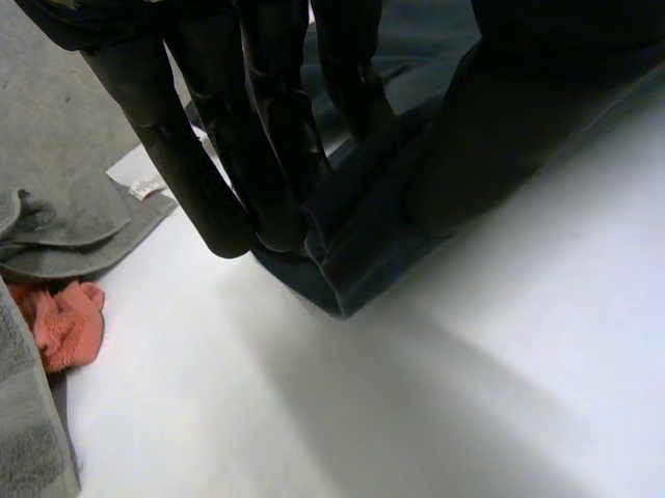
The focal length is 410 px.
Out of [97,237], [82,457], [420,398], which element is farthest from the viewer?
[97,237]

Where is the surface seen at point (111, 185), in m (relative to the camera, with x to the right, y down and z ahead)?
(-0.264, -0.080, 0.483)

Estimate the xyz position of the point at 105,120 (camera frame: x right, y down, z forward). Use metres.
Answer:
(-0.337, -0.195, 0.599)

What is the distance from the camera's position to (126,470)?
22.8cm

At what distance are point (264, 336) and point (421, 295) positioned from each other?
0.098 meters

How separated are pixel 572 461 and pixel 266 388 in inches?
5.71

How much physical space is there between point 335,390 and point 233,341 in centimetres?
8.3

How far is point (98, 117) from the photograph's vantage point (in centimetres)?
59.4

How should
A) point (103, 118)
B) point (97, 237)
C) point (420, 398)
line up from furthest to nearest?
point (103, 118) > point (97, 237) > point (420, 398)

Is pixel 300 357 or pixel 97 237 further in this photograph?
pixel 97 237

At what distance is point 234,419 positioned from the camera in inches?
8.61

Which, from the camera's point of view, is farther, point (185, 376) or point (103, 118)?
point (103, 118)

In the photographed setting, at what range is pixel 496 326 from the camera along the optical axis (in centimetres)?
19.1

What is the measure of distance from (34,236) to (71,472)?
26.0 cm

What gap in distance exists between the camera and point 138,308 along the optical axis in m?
0.322

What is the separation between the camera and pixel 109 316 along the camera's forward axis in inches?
13.06

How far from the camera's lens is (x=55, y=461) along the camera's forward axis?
0.240m

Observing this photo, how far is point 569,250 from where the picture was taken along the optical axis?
0.200 meters

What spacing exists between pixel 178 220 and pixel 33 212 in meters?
0.166

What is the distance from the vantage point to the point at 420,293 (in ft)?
0.715

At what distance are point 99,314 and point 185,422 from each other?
0.152 metres

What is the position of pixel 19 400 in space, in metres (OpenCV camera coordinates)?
(-0.200, 0.095, 0.257)

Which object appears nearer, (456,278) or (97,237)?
(456,278)
